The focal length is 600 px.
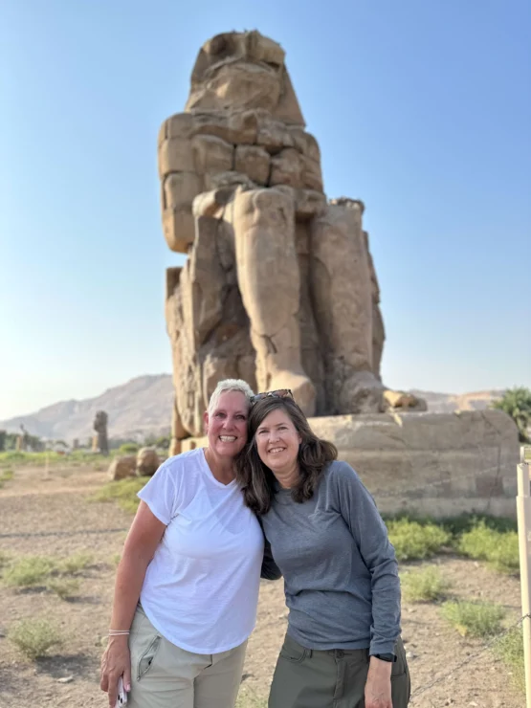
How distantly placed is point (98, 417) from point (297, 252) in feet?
65.2

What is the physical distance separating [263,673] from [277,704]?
129 centimetres

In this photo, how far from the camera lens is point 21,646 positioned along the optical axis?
2.80 metres

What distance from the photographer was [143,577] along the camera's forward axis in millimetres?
1562

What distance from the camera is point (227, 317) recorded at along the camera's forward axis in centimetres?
630

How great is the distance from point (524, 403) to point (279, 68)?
13.6 m

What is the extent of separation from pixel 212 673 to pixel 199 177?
20.2 feet

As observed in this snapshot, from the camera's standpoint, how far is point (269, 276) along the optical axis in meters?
5.43

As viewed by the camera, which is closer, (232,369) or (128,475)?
(232,369)

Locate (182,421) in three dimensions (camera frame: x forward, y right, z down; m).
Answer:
(6.95, -0.97, 0.78)

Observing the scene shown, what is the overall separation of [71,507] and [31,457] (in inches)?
551

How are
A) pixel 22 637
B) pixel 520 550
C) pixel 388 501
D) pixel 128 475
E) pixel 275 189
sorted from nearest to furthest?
pixel 520 550
pixel 22 637
pixel 388 501
pixel 275 189
pixel 128 475

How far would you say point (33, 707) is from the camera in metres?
2.36

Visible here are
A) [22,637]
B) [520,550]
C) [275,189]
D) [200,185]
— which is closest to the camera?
[520,550]

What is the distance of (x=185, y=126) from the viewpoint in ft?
22.7

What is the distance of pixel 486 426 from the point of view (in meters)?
5.13

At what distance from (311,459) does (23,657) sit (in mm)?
2111

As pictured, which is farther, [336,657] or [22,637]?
[22,637]

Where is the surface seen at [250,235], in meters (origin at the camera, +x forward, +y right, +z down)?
(5.53, -0.14, -1.09)

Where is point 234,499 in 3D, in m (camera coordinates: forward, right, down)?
(1.61, -0.08, 0.39)

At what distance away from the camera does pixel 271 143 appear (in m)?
7.06

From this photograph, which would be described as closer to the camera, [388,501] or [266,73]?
[388,501]

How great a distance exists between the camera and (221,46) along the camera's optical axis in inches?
305
